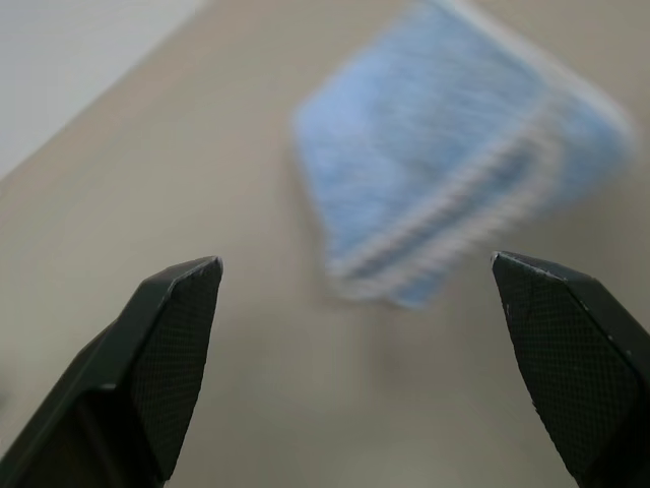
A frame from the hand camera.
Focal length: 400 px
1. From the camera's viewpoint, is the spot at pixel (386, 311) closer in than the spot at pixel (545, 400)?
Nope.
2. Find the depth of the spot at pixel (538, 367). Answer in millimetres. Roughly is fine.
Roughly 81 mm.
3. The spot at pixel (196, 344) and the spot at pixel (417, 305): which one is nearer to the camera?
The spot at pixel (196, 344).
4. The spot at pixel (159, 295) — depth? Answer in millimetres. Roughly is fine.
Roughly 69 mm.
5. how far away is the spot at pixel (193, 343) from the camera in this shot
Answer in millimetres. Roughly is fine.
Roughly 80 mm.
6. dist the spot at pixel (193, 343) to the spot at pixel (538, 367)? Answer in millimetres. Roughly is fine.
Roughly 70 mm.
